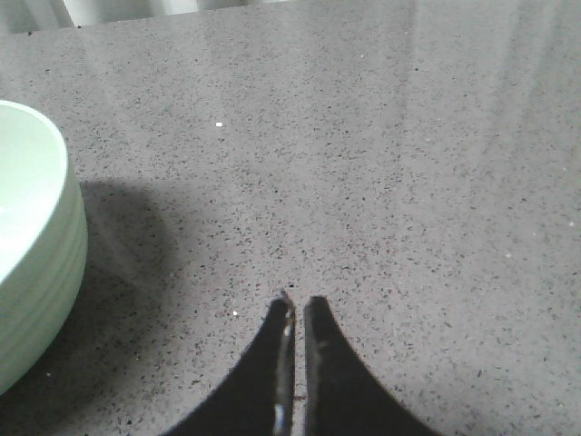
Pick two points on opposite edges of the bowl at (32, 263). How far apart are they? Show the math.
Actual size ~ 12.1 cm
Edge pixels: (44, 115), (44, 351)
Size in pixels = 351 - 115 = 236 px
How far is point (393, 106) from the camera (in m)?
0.382
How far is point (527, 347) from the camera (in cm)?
22.6
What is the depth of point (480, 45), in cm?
43.7
